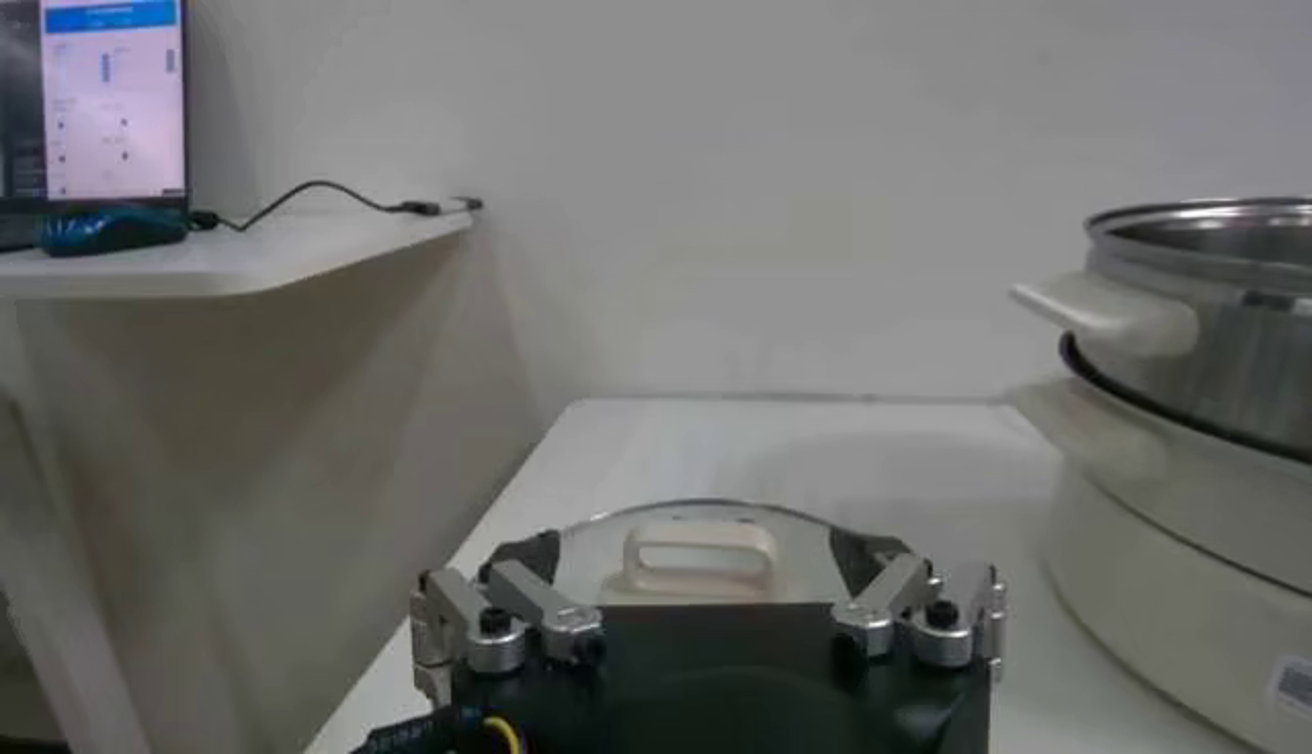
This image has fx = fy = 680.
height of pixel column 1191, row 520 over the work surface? Its height is 10.5 cm.
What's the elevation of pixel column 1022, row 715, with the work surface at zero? Its height is 0.0 cm.
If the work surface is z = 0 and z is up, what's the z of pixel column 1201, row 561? It's 8.7 cm up.
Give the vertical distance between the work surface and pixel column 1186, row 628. Its height is 5.3 cm.
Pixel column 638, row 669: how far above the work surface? Its height is 18.6 cm.
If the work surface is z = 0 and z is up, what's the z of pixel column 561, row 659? It's 18.6 cm up.
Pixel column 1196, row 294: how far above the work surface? It's 20.4 cm up.
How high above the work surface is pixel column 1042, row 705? Its height is 0.0 cm.
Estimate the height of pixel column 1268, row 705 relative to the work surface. Its height is 3.9 cm.
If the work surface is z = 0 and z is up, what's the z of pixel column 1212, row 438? It's 14.8 cm up.
